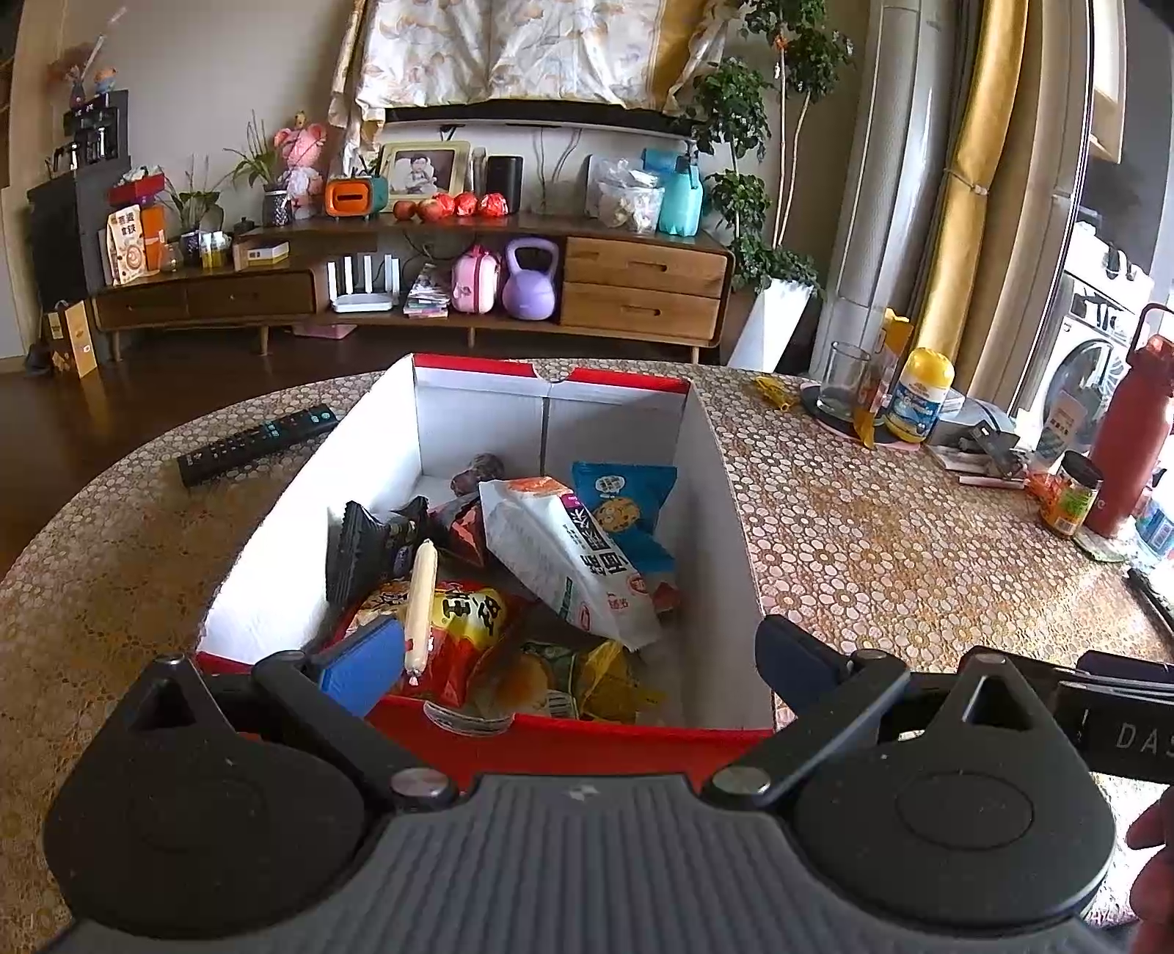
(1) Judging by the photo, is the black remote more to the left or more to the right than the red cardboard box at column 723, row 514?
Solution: left
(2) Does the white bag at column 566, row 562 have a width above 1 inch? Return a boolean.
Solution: True
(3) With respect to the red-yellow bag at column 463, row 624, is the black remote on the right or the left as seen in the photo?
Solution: left
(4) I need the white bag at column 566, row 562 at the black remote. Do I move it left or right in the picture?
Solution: left
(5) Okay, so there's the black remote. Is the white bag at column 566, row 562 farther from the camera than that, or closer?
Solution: closer
